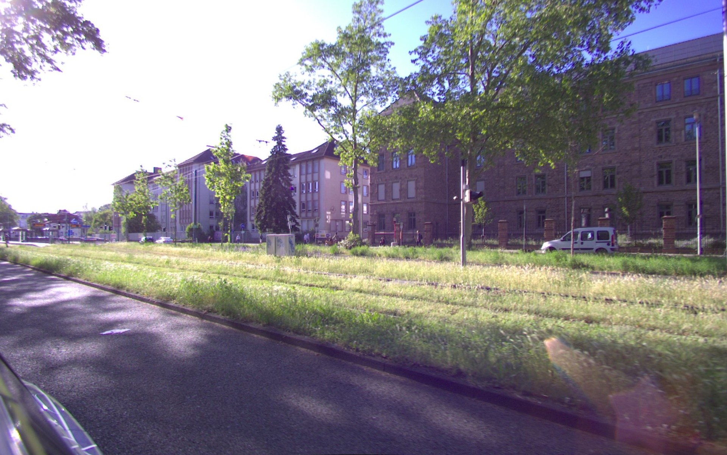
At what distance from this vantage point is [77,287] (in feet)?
37.0

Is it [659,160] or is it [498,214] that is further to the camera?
[498,214]

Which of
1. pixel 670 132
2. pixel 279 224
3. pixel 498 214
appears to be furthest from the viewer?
pixel 279 224

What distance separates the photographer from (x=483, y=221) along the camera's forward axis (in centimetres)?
3986

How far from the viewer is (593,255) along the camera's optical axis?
64.9ft

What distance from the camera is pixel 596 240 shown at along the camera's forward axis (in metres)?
21.5

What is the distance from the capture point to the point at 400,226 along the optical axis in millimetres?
40238

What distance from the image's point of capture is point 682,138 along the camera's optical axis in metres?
33.9

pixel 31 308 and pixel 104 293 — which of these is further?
pixel 104 293

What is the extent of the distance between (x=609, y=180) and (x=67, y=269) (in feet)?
142

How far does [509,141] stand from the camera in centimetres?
2156

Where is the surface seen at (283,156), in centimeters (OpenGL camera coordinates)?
(-1169, 1070, -5922)

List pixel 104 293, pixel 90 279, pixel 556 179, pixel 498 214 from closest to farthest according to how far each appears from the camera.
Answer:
pixel 104 293
pixel 90 279
pixel 556 179
pixel 498 214

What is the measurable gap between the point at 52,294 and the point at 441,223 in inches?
1676

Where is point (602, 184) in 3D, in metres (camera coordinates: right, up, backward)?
(24.59, 4.02, -38.00)

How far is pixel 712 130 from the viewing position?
107 feet

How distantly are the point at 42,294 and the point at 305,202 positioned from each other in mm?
56397

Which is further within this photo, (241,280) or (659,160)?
(659,160)

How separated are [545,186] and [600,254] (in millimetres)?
24002

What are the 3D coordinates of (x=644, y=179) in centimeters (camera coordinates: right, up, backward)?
(2707, 429, -3568)

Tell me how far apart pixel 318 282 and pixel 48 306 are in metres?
5.97

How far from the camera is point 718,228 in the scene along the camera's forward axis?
3230 cm

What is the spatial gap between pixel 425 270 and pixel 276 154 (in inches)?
1950
